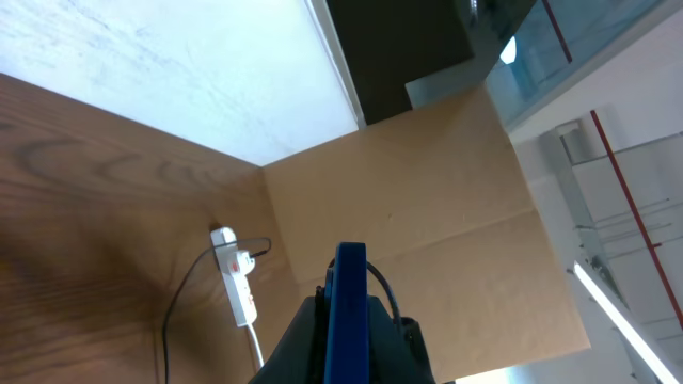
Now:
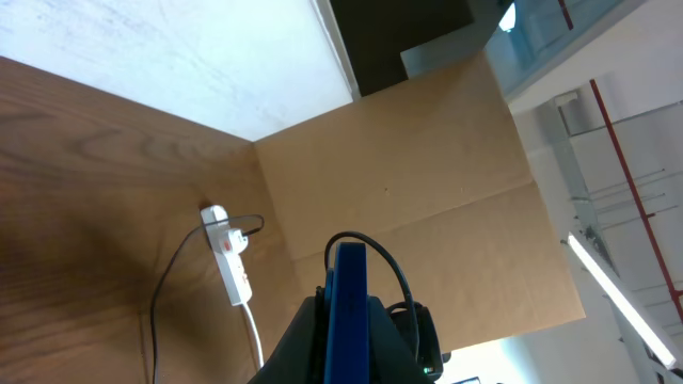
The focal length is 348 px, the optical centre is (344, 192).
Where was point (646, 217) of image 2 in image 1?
[652, 246]
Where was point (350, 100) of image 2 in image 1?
[356, 128]
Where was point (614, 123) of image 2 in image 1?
[615, 152]
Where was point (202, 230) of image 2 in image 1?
[211, 252]
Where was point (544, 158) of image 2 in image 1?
[548, 186]
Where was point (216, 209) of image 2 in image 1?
[225, 231]
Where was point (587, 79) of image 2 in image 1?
[587, 110]
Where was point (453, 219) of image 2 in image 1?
[455, 245]
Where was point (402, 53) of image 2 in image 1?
[407, 85]
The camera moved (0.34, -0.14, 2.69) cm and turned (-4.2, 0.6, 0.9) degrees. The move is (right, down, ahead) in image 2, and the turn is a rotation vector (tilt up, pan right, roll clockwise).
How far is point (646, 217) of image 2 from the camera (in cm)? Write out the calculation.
Match in image 1: (652, 246)
Lens distortion: small
Corrected for the turn = (652, 246) rotated by (4.2, -0.6, -0.9) degrees = (644, 215)
Shift in x = 644 - 646 = -2 px, too small to triangulate
Depth ≈ 274.6 cm
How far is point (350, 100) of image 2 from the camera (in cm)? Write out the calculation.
Match in image 1: (356, 128)
Lens distortion: small
Corrected for the turn = (356, 128) rotated by (4.2, -0.6, -0.9) degrees = (351, 101)
Shift in x = 351 - 350 = 1 px, too small to triangulate
Depth ≈ 105.3 cm
